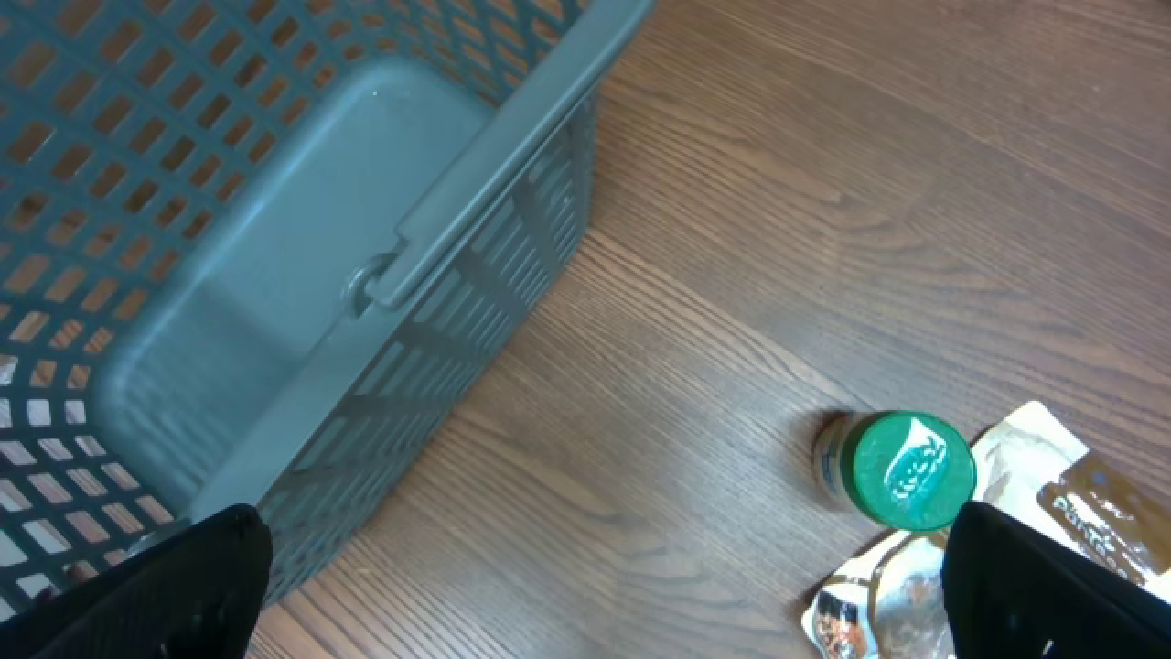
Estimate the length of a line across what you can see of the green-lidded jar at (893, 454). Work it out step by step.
Physical span ≈ 6.1 cm
Opposite edges: (893, 412), (893, 526)
Apparent span = 526 − 412 = 114 px
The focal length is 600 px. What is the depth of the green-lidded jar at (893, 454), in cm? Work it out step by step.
Depth = focal length × physical span / apparent span = 600 × 6.1 / 114 = 32.1 cm
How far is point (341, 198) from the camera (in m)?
0.440
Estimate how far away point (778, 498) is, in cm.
40.8
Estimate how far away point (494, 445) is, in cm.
43.2
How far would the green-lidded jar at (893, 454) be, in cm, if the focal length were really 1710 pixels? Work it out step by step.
Depth = focal length × physical span / apparent span = 1710 × 6.1 / 114 = 91.5 cm
